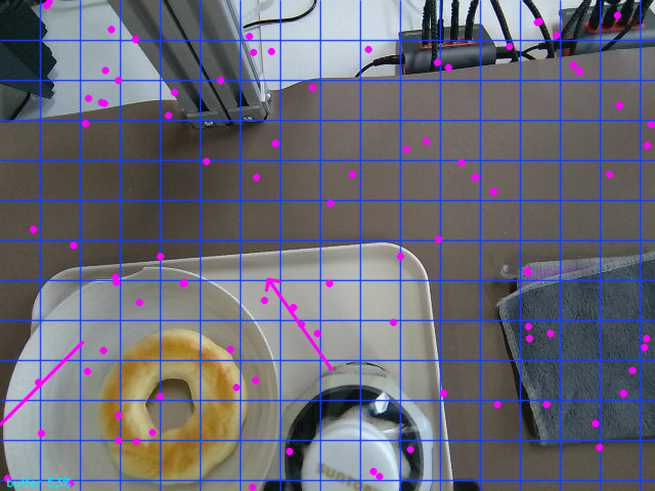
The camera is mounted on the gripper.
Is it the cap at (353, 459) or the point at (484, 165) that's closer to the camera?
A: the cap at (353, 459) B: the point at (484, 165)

A: the cap at (353, 459)

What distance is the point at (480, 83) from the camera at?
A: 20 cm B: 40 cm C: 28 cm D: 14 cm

B: 40 cm

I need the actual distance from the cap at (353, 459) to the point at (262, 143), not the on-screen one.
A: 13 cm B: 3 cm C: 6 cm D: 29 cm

D: 29 cm

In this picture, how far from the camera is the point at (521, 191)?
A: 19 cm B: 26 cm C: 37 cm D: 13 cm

C: 37 cm

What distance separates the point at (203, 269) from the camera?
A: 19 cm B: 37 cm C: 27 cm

B: 37 cm

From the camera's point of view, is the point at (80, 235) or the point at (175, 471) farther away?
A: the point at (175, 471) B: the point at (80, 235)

B: the point at (80, 235)

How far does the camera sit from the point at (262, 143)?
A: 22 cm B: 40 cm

B: 40 cm

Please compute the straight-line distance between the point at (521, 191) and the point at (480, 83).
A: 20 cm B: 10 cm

B: 10 cm

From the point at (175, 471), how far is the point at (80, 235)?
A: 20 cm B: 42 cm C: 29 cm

A: 20 cm

